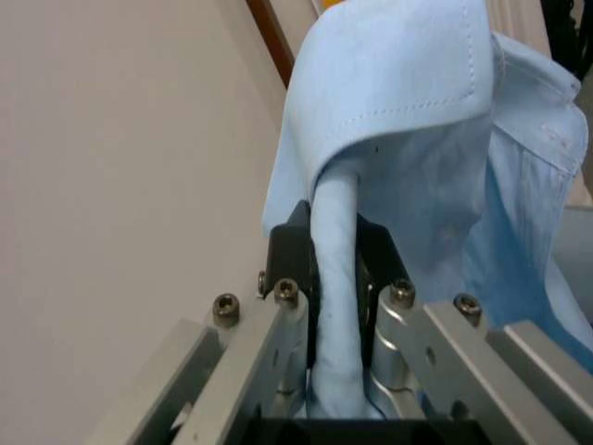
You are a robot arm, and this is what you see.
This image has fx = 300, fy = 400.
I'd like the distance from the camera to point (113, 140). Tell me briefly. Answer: Somewhere near 47.5 cm.
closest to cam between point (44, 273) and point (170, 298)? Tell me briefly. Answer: Point (44, 273), I think.
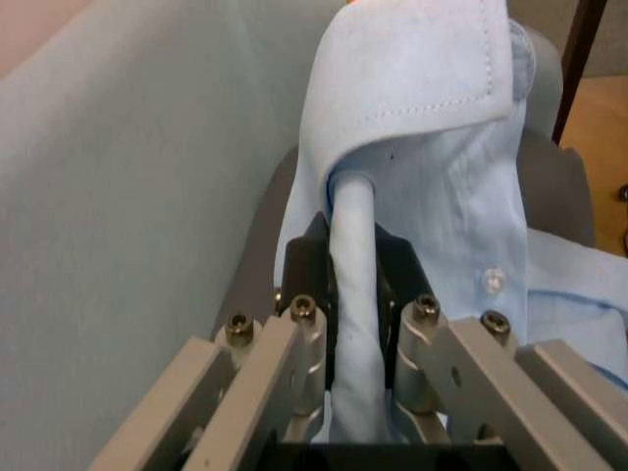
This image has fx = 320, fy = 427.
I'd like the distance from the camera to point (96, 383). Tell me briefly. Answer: Somewhere near 40.3 cm.
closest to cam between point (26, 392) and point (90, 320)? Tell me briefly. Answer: Point (26, 392), I think.
